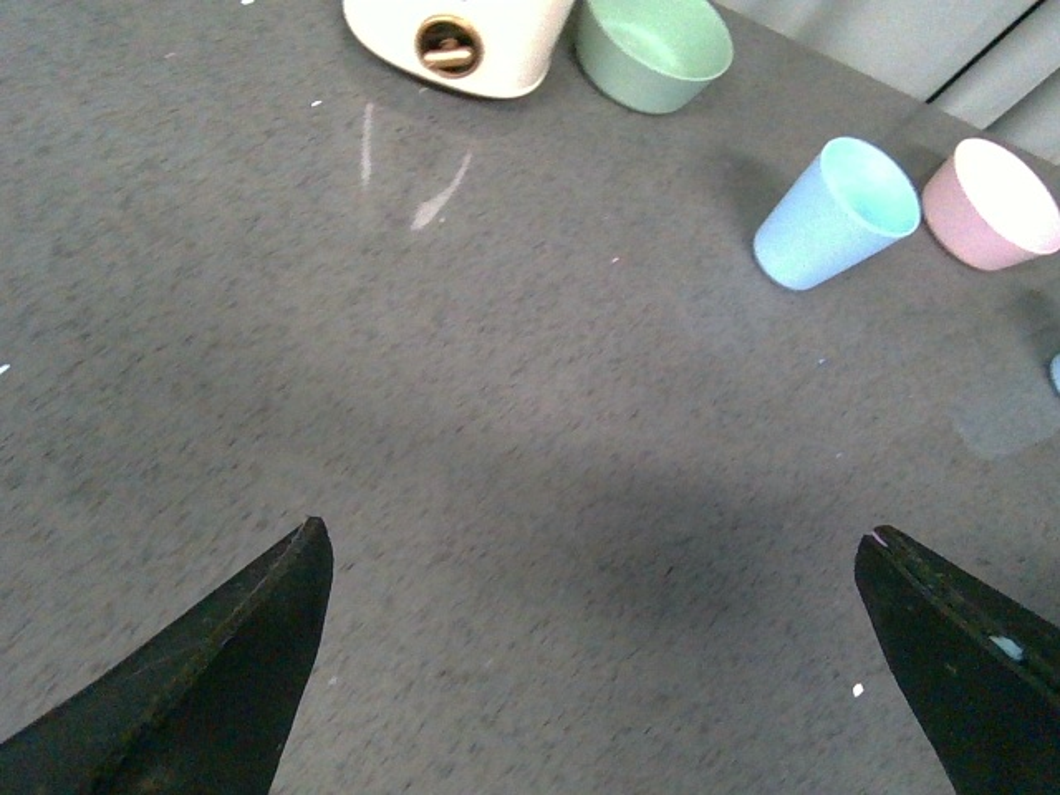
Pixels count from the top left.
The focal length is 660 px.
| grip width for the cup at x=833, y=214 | 6.3 centimetres |
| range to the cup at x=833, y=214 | 38.3 centimetres |
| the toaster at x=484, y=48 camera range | 38.0 centimetres |
